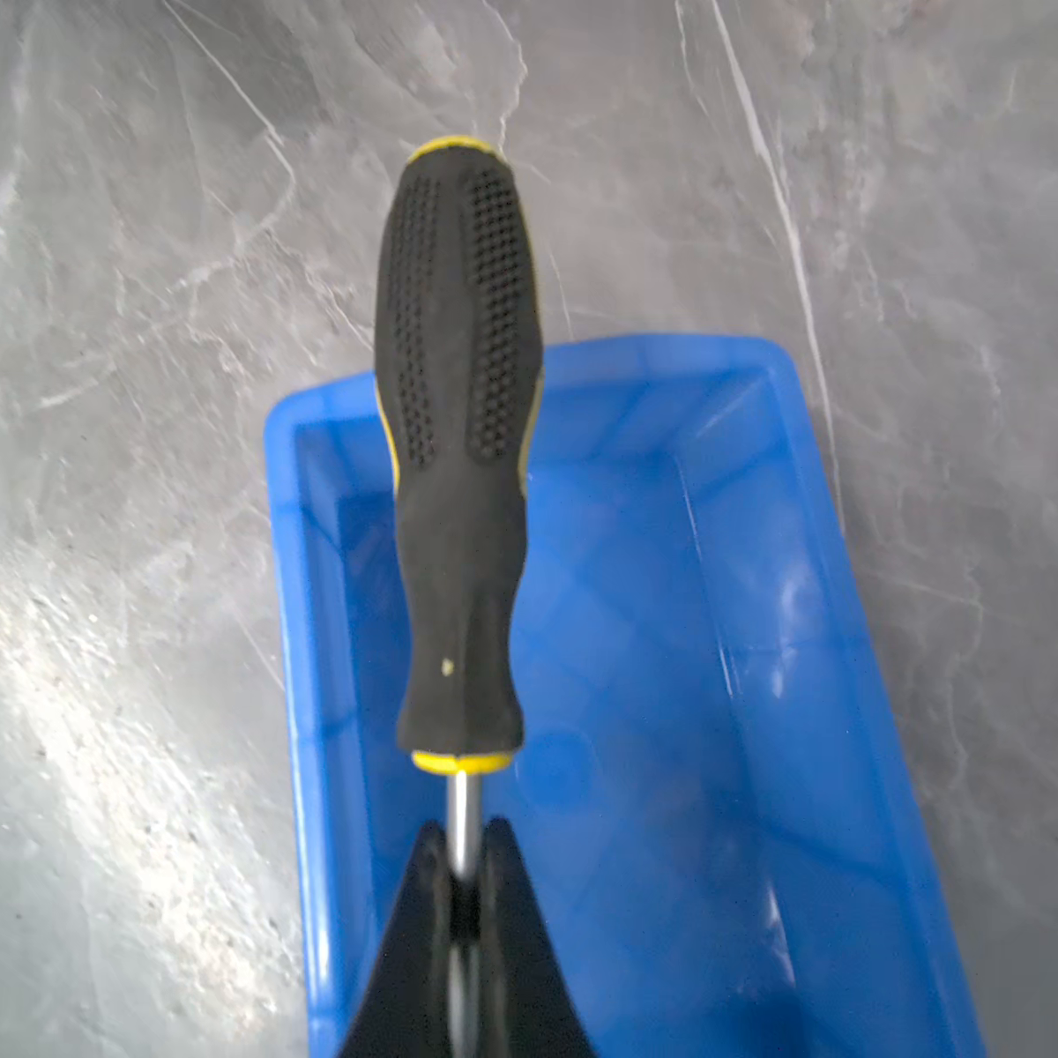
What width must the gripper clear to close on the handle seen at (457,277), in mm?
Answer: Something like 20 mm.
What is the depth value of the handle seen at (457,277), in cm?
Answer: It's about 8.3 cm away.
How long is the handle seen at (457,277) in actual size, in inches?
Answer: I'd guess 3.3 in.
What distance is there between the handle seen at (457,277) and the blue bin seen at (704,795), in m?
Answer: Close to 0.163 m.
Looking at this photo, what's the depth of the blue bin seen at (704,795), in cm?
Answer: Somewhere near 17.8 cm.
